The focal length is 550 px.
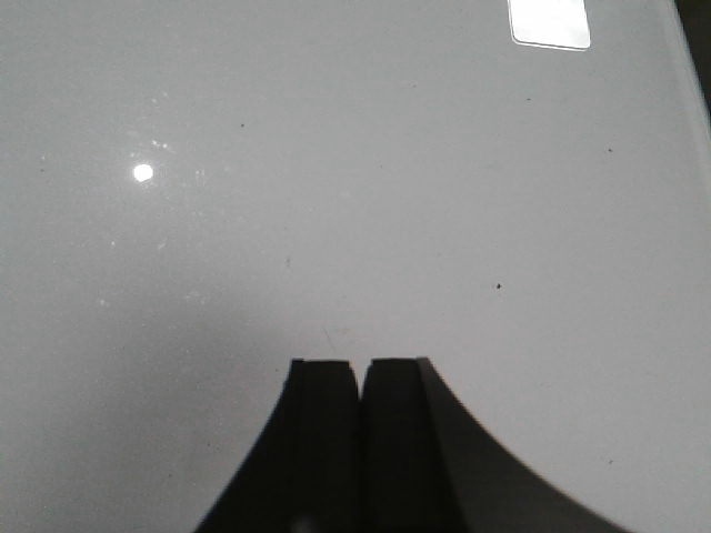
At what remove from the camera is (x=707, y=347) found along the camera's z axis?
396mm

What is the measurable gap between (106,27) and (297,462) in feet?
1.485

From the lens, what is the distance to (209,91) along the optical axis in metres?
0.425

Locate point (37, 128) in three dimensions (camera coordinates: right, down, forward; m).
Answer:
(-0.224, -0.089, 0.393)

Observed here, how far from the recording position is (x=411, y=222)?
0.404 meters

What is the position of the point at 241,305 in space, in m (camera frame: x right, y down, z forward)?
(-0.073, 0.035, 0.362)

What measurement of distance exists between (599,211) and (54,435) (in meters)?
0.405

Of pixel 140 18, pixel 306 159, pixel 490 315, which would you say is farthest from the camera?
pixel 140 18

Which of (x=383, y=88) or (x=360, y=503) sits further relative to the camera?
(x=383, y=88)

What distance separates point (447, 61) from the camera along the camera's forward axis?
1.540 feet

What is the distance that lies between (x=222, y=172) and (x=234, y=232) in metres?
0.049

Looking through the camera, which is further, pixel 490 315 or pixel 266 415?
pixel 490 315

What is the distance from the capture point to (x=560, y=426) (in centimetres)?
35.9

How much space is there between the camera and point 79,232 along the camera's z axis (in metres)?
0.367

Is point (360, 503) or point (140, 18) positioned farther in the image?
point (140, 18)

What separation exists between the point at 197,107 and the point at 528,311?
11.32 inches

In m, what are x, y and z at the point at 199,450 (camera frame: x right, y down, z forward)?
(-0.090, 0.116, 0.325)

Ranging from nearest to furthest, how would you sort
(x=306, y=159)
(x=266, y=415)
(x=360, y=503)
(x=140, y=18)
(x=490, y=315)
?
(x=360, y=503) → (x=266, y=415) → (x=490, y=315) → (x=306, y=159) → (x=140, y=18)

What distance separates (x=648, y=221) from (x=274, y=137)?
298 mm

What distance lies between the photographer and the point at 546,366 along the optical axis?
0.374 meters

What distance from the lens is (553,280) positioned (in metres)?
0.401

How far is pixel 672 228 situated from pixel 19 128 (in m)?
0.493

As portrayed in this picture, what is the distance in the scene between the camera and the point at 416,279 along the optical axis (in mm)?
386
